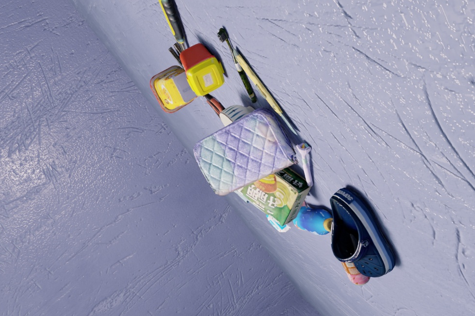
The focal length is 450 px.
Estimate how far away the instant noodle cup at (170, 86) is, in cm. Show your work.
Edges: (162, 70), (182, 107)
True size parallel to the image plane ≈ 11.6 cm
Size in the image = sqrt((182 - 162)^2 + (107 - 70)^2) = 42 px
Distance from the camera = focal length * true size / size in the image = 450 * 11.6 / 42 = 124.3 cm
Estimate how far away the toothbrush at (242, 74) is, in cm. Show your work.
Edges: (220, 29), (256, 101)
True size parallel to the image plane ≈ 15.8 cm
Size in the image = sqrt((256 - 220)^2 + (101 - 29)^2) = 80 px
Distance from the camera = focal length * true size / size in the image = 450 * 15.8 / 80 = 88.9 cm
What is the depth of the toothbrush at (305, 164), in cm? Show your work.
Edges: (301, 143), (312, 185)
True size parallel to the image plane ≈ 9.3 cm
Size in the image = sqrt((312 - 301)^2 + (185 - 143)^2) = 43 px
Distance from the camera = focal length * true size / size in the image = 450 * 9.3 / 43 = 97.3 cm
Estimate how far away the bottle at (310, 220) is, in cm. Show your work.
Edges: (292, 220), (330, 227)
True size parallel to the image plane ≈ 9.6 cm
Size in the image = sqrt((330 - 292)^2 + (227 - 220)^2) = 39 px
Distance from the camera = focal length * true size / size in the image = 450 * 9.6 / 39 = 110.8 cm
